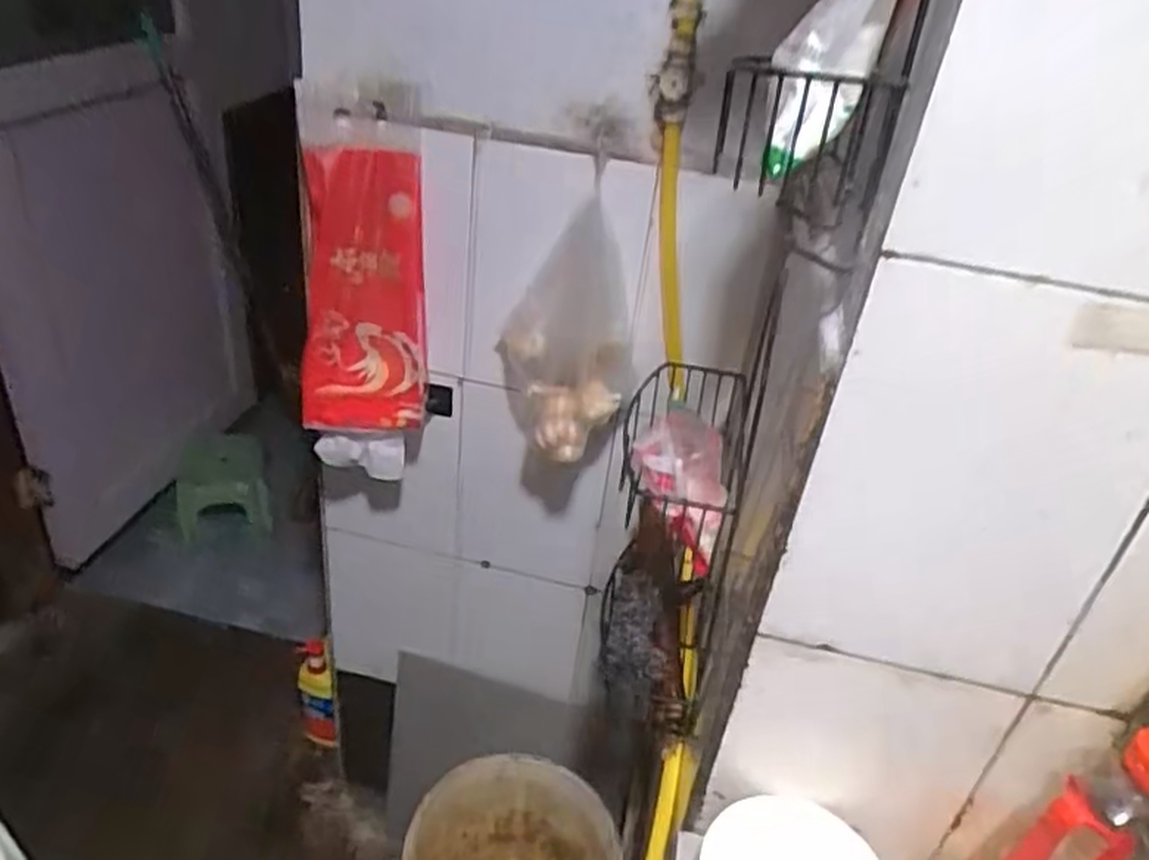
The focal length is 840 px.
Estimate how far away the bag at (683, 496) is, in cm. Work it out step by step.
Endpoints: (633, 444), (710, 565)
Physical size ≈ 11.8 cm
Size in the image = √((710 - 633)² + (565 - 444)²) = 143 px
Distance from the camera = focal length · physical size / size in the image = 840 · 11.8 / 143 = 69.3 cm
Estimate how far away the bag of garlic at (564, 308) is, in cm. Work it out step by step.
Endpoints: (603, 154), (558, 462)
Physical size ≈ 34.1 cm
Size in the image = √((603 - 558)² + (462 - 154)²) = 311 px
Distance from the camera = focal length · physical size / size in the image = 840 · 34.1 / 311 = 92.1 cm
